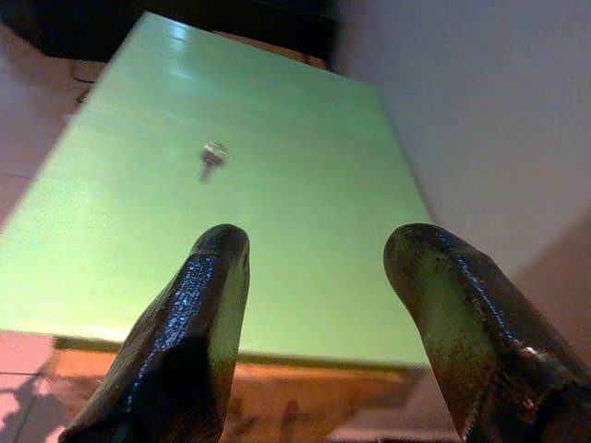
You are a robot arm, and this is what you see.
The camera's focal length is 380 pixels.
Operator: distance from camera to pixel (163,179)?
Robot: Approximately 37.9 cm.
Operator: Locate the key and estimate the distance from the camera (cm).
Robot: (211,160), 41.7 cm
